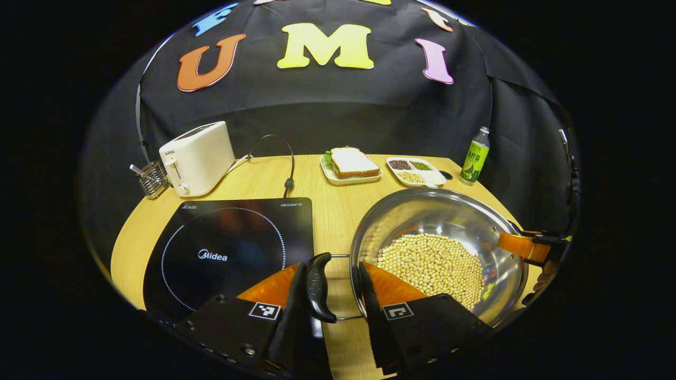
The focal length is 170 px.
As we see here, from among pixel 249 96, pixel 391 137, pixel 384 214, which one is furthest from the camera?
pixel 391 137

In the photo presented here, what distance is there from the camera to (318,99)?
50.8 centimetres

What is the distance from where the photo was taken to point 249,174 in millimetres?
407

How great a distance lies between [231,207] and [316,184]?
189 millimetres

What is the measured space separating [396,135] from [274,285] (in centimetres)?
65.9

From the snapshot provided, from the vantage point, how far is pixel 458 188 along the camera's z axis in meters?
0.37

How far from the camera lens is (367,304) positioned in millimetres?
82

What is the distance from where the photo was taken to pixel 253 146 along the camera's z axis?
546mm

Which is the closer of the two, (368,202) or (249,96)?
(368,202)

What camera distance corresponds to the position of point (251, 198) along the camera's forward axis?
32.1 cm

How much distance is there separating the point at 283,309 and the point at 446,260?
235 millimetres

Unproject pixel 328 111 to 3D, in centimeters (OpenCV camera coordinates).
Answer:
(-3.0, -32.9, 53.7)

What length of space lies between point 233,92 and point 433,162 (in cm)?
77.2

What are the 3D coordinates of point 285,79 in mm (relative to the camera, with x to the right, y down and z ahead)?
(-179, -448, 446)

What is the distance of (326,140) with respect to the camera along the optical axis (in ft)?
1.97

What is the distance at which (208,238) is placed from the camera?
6.82 inches

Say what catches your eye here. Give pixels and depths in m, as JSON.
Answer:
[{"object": "steel pot", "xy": [438, 253], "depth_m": 0.207}]

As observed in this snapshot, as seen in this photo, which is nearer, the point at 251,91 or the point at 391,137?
the point at 251,91
